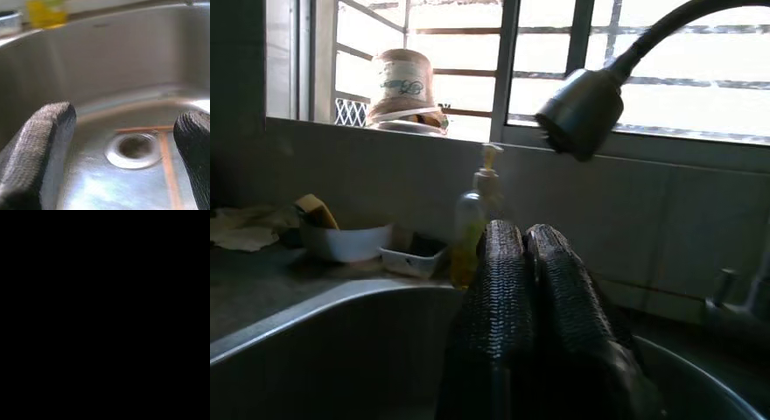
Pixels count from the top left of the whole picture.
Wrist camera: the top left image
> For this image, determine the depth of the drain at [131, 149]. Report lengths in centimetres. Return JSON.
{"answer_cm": 46.4}
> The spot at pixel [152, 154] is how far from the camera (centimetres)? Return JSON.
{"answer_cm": 44.5}
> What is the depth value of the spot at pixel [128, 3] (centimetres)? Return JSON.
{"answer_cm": 53.6}
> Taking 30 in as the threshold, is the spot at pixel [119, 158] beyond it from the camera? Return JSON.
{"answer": false}
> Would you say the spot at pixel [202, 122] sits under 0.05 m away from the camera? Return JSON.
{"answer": false}
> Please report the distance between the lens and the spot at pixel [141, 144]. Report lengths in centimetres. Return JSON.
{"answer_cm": 46.9}
